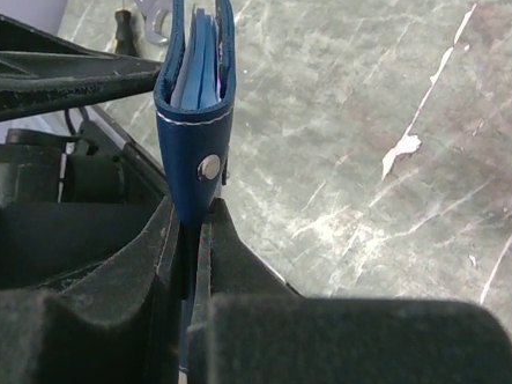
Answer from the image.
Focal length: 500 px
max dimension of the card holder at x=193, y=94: 6 centimeters
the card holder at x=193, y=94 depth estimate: 11 centimeters
